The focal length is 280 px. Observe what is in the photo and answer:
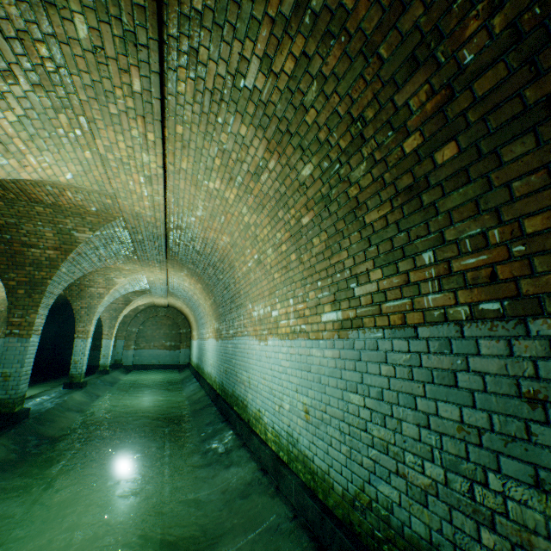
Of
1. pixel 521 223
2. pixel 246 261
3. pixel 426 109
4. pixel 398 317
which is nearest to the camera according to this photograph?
pixel 521 223

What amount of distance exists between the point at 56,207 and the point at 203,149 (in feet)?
13.0

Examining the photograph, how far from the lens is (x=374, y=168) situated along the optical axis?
209cm

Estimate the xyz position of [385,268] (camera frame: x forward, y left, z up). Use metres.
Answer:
(2.13, -0.85, 0.06)

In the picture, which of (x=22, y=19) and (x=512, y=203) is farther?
(x=22, y=19)

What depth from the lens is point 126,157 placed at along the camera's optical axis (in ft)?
12.6

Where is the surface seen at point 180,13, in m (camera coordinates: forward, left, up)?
(2.22, 0.77, 2.12)

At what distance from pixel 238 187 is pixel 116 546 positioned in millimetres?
4549

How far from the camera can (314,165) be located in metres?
2.64

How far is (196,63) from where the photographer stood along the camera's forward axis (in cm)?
258

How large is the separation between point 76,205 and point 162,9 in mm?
4516

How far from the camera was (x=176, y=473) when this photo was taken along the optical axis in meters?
4.52

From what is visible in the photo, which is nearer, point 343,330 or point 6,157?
point 343,330

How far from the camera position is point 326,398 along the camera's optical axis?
283cm

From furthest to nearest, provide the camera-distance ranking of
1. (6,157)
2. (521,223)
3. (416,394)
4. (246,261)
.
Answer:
(246,261) → (6,157) → (416,394) → (521,223)

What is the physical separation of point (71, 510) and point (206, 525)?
206cm

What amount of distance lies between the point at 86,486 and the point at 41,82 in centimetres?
555

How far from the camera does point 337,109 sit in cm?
215

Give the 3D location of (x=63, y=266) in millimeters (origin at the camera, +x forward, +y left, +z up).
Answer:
(6590, 5076, 216)

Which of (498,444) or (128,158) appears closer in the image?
(498,444)

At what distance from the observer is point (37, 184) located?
15.6 feet

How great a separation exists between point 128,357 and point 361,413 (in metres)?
21.1

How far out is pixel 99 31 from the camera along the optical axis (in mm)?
2287
